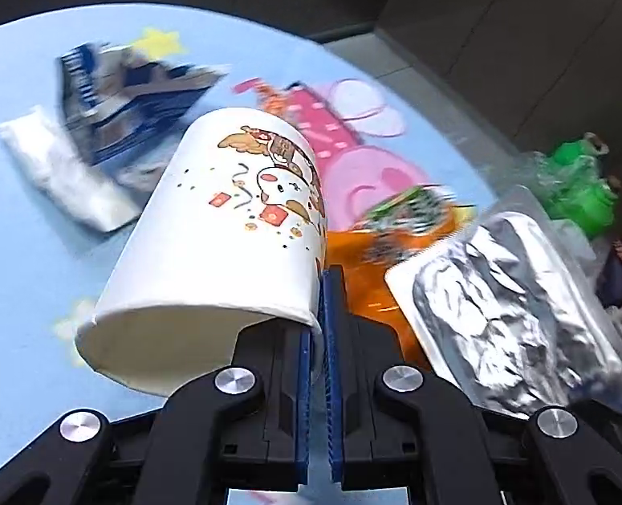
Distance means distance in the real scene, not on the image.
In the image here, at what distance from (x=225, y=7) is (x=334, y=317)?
1121mm

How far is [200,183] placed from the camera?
0.127m

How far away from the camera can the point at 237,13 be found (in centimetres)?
108.0

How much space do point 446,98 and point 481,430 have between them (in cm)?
161.7

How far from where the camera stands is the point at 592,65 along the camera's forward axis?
114.1cm

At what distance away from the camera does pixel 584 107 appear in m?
1.220

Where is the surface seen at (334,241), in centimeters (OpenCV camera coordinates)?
(1.1, -0.5, 22.5)

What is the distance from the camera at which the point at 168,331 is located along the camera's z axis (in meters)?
0.137

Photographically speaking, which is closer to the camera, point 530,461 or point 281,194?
point 530,461

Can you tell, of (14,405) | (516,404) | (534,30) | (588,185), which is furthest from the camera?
(534,30)

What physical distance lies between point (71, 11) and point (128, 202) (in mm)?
225

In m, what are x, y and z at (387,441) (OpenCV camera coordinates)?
(0.012, 0.031, 0.077)

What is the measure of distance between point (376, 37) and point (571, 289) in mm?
1643

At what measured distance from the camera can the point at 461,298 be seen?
0.168m

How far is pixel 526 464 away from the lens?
0.072 metres

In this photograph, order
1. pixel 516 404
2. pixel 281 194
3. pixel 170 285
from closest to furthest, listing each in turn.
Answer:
pixel 170 285
pixel 281 194
pixel 516 404

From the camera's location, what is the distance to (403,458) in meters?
0.074

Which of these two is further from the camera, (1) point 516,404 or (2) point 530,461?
(1) point 516,404

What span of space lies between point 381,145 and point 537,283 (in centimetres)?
26.9

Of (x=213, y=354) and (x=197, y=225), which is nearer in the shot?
(x=197, y=225)

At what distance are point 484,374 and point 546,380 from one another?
0.024m

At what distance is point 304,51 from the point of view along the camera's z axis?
0.453 metres

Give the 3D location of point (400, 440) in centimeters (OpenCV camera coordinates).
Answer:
(1.4, 3.2, 7.7)
